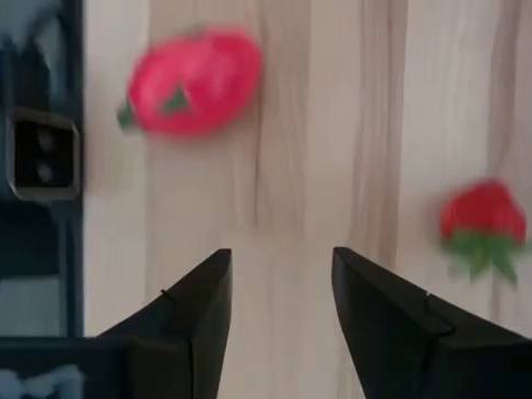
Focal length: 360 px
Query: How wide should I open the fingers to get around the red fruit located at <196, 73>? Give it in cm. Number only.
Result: 6
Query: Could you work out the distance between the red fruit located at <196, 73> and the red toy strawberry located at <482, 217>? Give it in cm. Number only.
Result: 13
